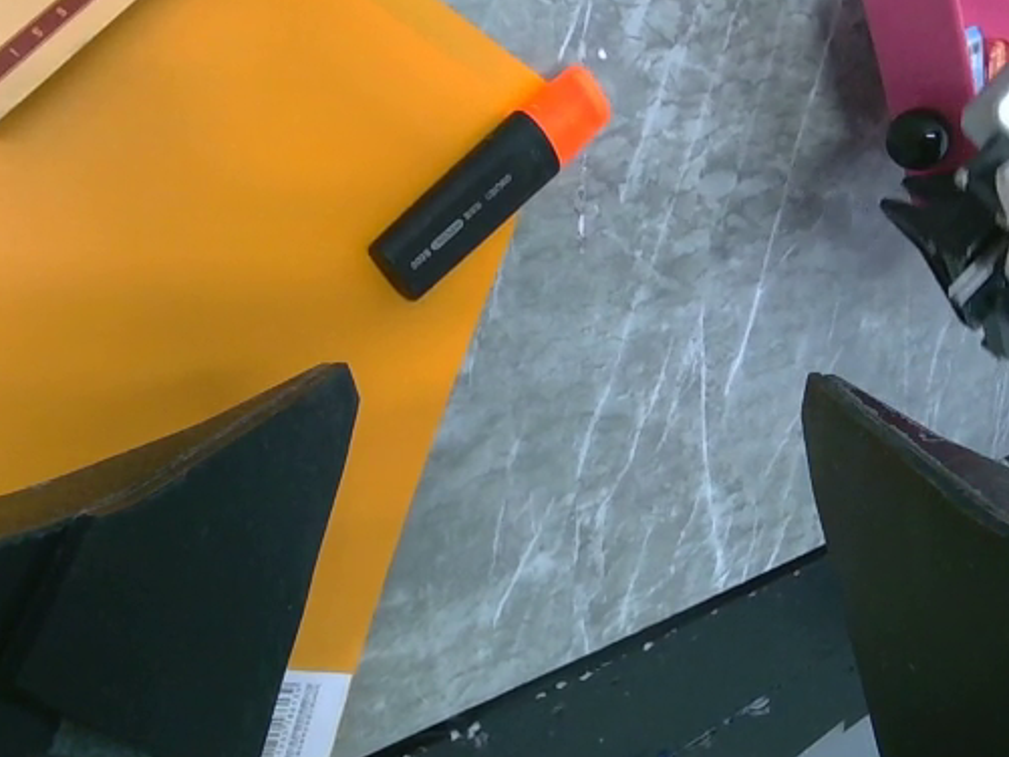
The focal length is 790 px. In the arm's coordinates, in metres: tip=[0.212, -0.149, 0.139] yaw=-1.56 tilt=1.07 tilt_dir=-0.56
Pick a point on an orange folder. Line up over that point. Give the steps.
Orange folder: at (178, 208)
Going straight down, the gripper lands at: (299, 331)
Gap right in the picture ≈ -0.035 m
Gap up in the picture ≈ 0.036 m
Picture right, in the arm's axes = (cos(yaw), sin(yaw)) = (cos(-1.56), sin(-1.56)) = (0.011, -1.000)
Picture up, in the arm's axes = (-sin(yaw), cos(yaw)) = (1.000, 0.011)
Move = gap right × picture right + gap up × picture up = -0.035 × (0.011, -1.000) + 0.036 × (1.000, 0.011) = (0.036, 0.035) m
Target = tip + move = (0.212, -0.149) + (0.036, 0.035) = (0.248, -0.114) m
Distance to move = √(0.036² + 0.035²) = 0.050 m
Lined up to begin with (within 0.02 m)? 0.050 ≥ 0.02, so no
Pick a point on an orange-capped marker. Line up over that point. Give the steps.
Orange-capped marker: at (544, 135)
Going straight down, the gripper lands at: (299, 331)
Gap right in the picture ≈ 0.080 m
Gap up in the picture ≈ 0.066 m
Picture right, in the arm's axes = (cos(yaw), sin(yaw)) = (cos(-1.56), sin(-1.56)) = (0.011, -1.000)
Picture up, in the arm's axes = (-sin(yaw), cos(yaw)) = (1.000, 0.011)
Move = gap right × picture right + gap up × picture up = 0.080 × (0.011, -1.000) + 0.066 × (1.000, 0.011) = (0.067, -0.079) m
Target = tip + move = (0.212, -0.149) + (0.067, -0.079) = (0.279, -0.228) m
Distance to move = √(0.067² + (-0.079)²) = 0.104 m
Lined up to begin with (within 0.02 m)? 0.104 ≥ 0.02, so no
